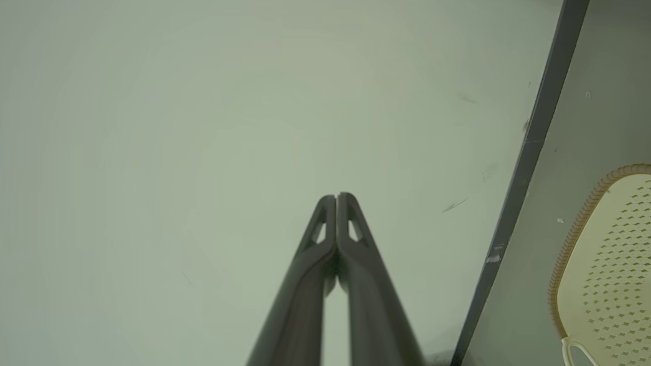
For the spot at (266, 135) versus the spot at (513, 190), the deeper object is the spot at (513, 190).
The spot at (427, 162) appears at a camera distance of 629 millimeters.
The spot at (397, 188) has a depth from the camera of 657 millimeters.
The real-world distance between the spot at (266, 135) and the spot at (480, 7) is approximately 396 millimeters.
